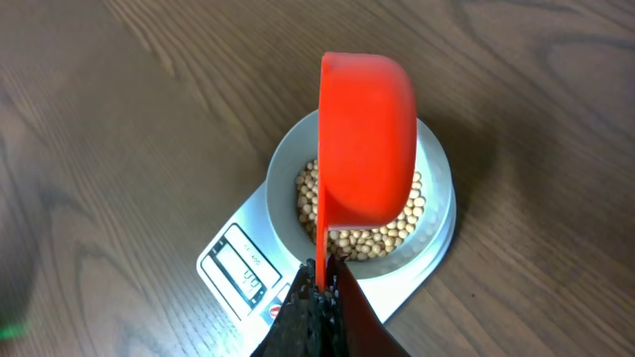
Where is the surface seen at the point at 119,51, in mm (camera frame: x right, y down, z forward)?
(-259, -167, 424)

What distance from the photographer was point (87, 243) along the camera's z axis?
359 millimetres

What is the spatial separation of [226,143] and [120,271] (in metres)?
0.176

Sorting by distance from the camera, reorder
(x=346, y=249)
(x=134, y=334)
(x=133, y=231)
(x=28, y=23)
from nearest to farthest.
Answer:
1. (x=346, y=249)
2. (x=134, y=334)
3. (x=133, y=231)
4. (x=28, y=23)

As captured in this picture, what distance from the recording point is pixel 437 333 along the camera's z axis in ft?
0.808

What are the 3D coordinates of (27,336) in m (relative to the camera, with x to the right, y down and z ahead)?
(-0.314, 0.175, 0.350)

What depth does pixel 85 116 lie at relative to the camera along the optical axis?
410mm

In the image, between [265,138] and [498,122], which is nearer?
[498,122]

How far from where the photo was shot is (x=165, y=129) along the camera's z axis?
0.369 metres

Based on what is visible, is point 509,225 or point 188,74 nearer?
point 509,225

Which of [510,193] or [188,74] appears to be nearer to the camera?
[510,193]

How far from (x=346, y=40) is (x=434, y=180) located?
19.9 cm

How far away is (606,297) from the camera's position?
0.736ft

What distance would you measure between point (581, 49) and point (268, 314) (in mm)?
345

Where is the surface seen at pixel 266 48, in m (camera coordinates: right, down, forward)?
(-0.053, -0.143, 0.358)

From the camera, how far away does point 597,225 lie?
23.6 centimetres

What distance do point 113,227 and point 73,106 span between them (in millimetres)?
189

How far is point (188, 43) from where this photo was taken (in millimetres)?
393

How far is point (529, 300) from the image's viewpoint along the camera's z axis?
23.5 cm

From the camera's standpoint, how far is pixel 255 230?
0.931ft

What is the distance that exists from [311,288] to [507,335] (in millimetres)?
228

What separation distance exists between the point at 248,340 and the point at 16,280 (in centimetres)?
30.8

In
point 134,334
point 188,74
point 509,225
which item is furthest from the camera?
point 188,74
